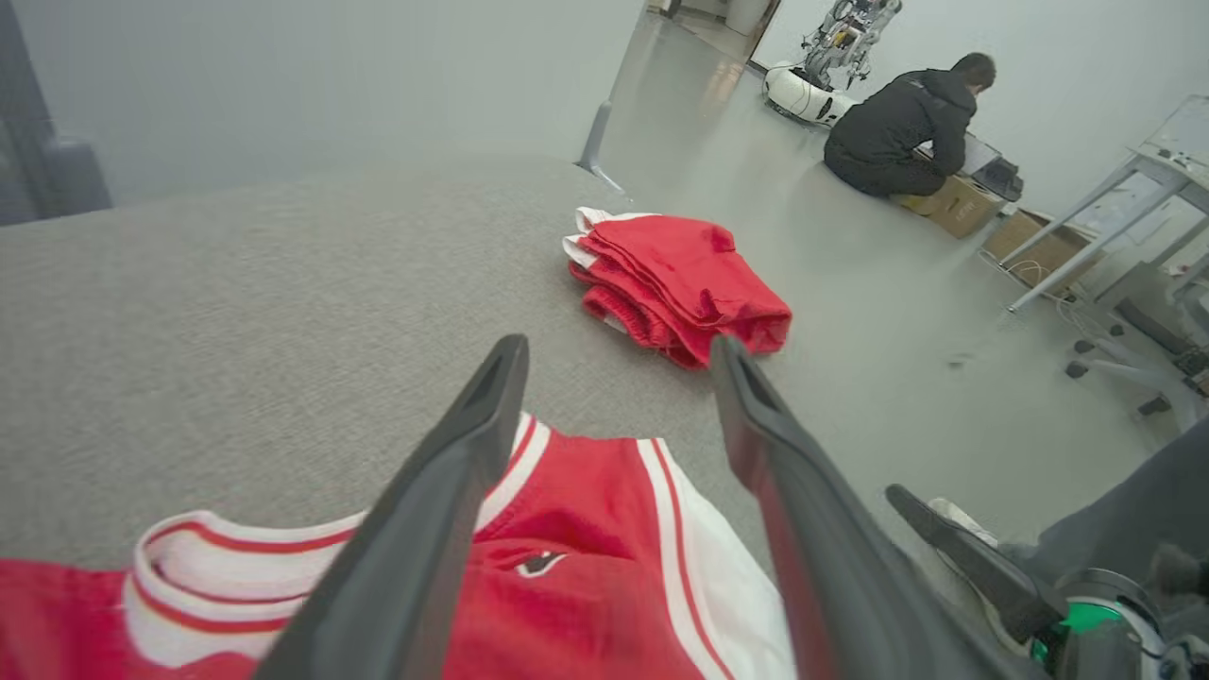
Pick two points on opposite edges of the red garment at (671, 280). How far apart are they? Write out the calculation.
Real span: about 17.1 cm
Edges: (582, 236), (785, 338)
Span in the image = sqrt((785 - 582)^2 + (338 - 236)^2) = 227 px
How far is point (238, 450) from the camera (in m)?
0.175
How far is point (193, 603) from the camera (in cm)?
12.2
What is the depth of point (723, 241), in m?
0.372
